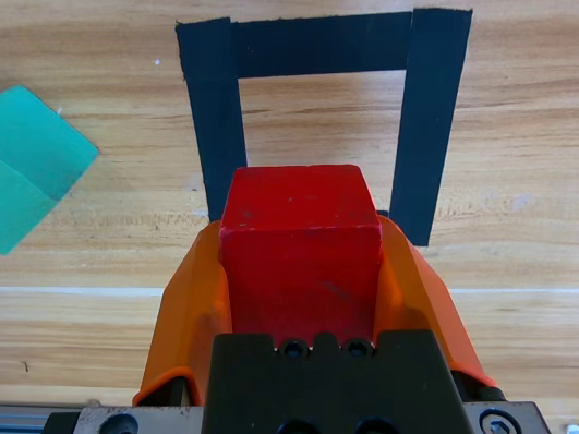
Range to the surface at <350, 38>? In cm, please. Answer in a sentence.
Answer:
The camera sees the surface at <350, 38> at a depth of 15.2 cm.
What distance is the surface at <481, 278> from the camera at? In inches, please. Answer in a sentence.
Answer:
The range from the camera to the surface at <481, 278> is 8.5 in.
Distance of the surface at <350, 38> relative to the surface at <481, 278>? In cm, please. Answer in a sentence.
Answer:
The distance from the surface at <481, 278> to the surface at <350, 38> is 13.4 cm.
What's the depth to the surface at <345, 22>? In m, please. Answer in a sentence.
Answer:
From the viewpoint of this photo, the surface at <345, 22> is 0.148 m away.
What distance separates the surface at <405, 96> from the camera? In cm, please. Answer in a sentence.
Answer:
The surface at <405, 96> is at a depth of 16.3 cm.
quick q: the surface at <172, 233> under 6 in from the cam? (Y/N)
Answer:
N.
